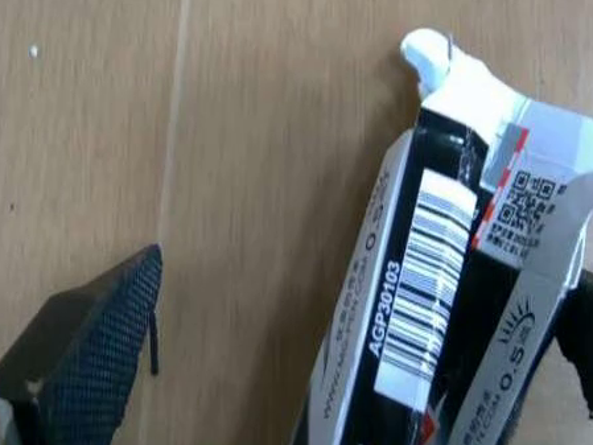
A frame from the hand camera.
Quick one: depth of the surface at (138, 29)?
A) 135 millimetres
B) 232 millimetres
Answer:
A) 135 millimetres
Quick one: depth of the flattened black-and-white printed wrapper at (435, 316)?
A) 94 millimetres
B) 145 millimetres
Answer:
A) 94 millimetres
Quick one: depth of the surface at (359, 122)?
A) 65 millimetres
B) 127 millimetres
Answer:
B) 127 millimetres
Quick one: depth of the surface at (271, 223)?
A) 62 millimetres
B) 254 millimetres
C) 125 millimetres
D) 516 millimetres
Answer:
C) 125 millimetres
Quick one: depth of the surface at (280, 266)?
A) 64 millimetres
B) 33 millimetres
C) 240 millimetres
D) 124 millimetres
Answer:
D) 124 millimetres
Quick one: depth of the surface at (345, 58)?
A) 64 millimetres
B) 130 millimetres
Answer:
B) 130 millimetres
